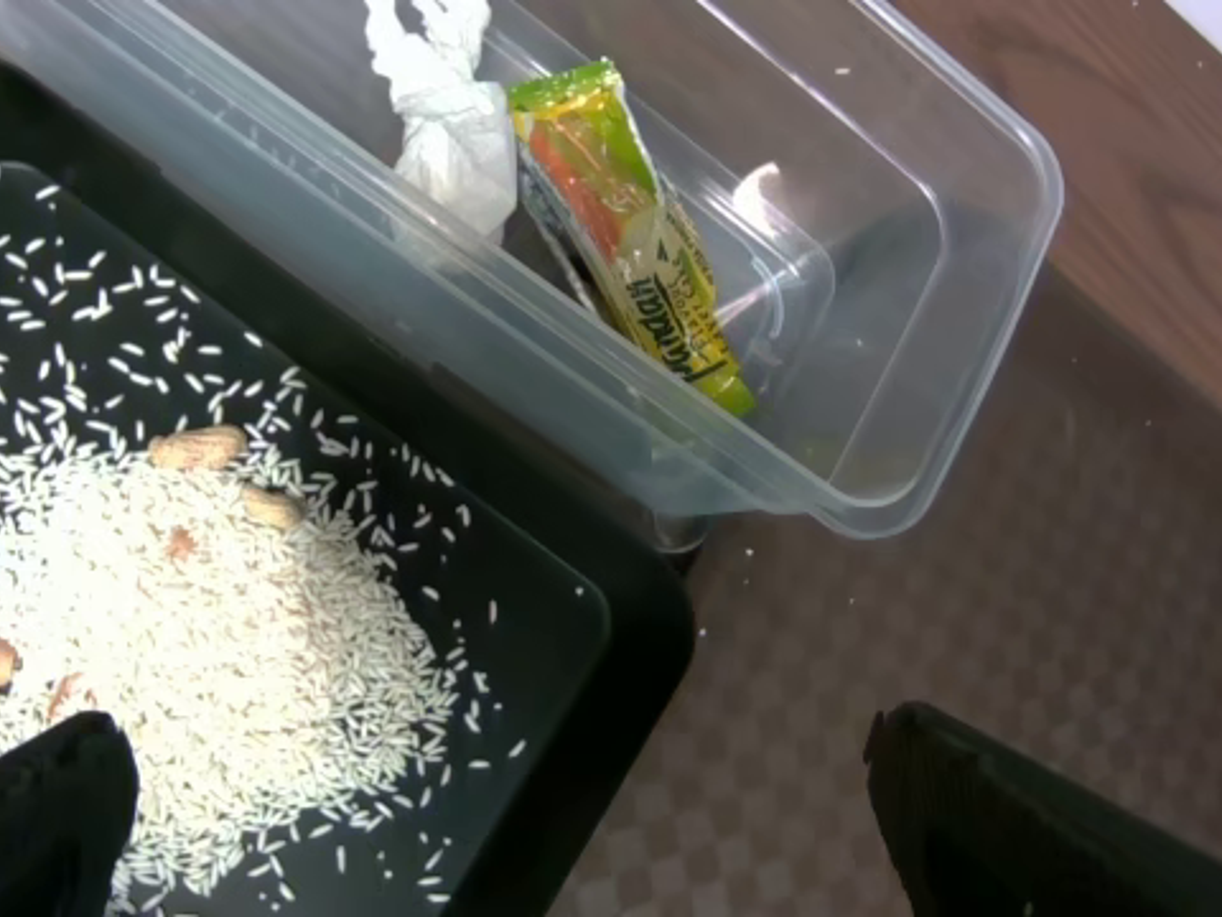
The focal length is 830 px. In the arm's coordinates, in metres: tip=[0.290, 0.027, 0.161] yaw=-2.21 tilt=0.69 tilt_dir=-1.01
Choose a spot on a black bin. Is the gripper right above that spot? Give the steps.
Black bin: pixel (642, 635)
Spot straight below the gripper: (334, 663)
Gap right in the picture: about 0.097 m
Gap up in the picture: about 0.009 m
Picture right, in the arm's axes = (cos(yaw), sin(yaw)) = (cos(-2.21), sin(-2.21)) = (-0.597, -0.803)
Picture up, in the arm's axes = (-sin(yaw), cos(yaw)) = (0.803, -0.597)
Move = gap right * picture right + gap up * picture up = 0.097 * (-0.597, -0.803) + 0.009 * (0.803, -0.597) = (-0.051, -0.083) m
Target = tip + move = (0.290, 0.027) + (-0.051, -0.083) = (0.239, -0.056) m
Distance to move = sqrt((-0.051)^2 + (-0.083)^2) = 0.097 m
Lined up (within 0.02 m)? 0.097 >= 0.02, so no
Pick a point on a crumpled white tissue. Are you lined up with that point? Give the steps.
Crumpled white tissue: pixel (436, 115)
Spot straight below the gripper: (334, 663)
Gap right in the picture: about 0.020 m
Gap up in the picture: about 0.166 m
Picture right, in the arm's axes = (cos(yaw), sin(yaw)) = (cos(-2.21), sin(-2.21)) = (-0.597, -0.803)
Picture up, in the arm's axes = (-sin(yaw), cos(yaw)) = (0.803, -0.597)
Move = gap right * picture right + gap up * picture up = 0.020 * (-0.597, -0.803) + 0.166 * (0.803, -0.597) = (0.121, -0.115) m
Target = tip + move = (0.290, 0.027) + (0.121, -0.115) = (0.411, -0.088) m
Distance to move = sqrt(0.121^2 + (-0.115)^2) = 0.167 m
Lined up (within 0.02 m)? 0.167 >= 0.02, so no
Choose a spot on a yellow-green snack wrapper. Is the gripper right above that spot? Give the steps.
Yellow-green snack wrapper: pixel (630, 230)
Spot straight below the gripper: (334, 663)
Gap right in the picture: about 0.089 m
Gap up in the picture: about 0.142 m
Picture right, in the arm's axes = (cos(yaw), sin(yaw)) = (cos(-2.21), sin(-2.21)) = (-0.597, -0.803)
Picture up, in the arm's axes = (-sin(yaw), cos(yaw)) = (0.803, -0.597)
Move = gap right * picture right + gap up * picture up = 0.089 * (-0.597, -0.803) + 0.142 * (0.803, -0.597) = (0.061, -0.156) m
Target = tip + move = (0.290, 0.027) + (0.061, -0.156) = (0.351, -0.129) m
Distance to move = sqrt(0.061^2 + (-0.156)^2) = 0.168 m
Lined up (within 0.02 m)? 0.168 >= 0.02, so no
